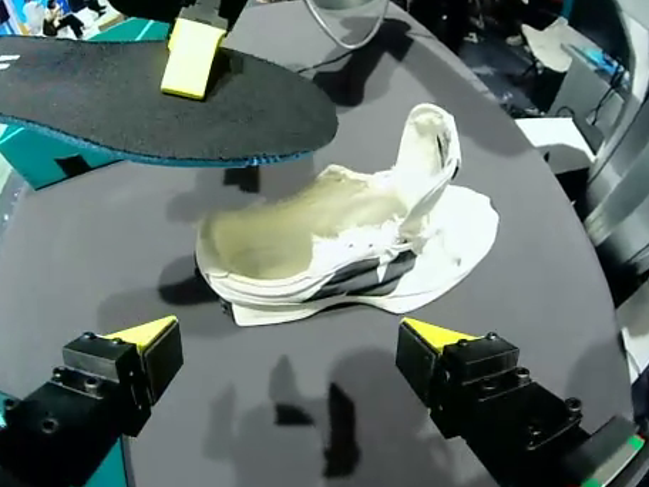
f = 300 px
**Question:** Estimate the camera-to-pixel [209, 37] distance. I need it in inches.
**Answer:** Around 4.5 in.

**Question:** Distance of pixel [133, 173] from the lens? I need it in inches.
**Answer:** Around 15.1 in.

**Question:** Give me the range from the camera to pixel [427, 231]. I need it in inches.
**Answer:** Around 8.6 in.

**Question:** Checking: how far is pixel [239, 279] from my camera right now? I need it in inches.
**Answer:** Around 8.5 in.

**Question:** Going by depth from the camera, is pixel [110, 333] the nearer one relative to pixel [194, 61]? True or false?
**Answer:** False.

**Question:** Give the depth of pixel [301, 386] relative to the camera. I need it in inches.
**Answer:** Around 10.1 in.

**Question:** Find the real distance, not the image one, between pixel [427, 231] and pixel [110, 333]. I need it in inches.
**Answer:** Around 13.6 in.

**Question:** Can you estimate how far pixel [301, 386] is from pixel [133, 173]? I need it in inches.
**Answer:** Around 15.0 in.

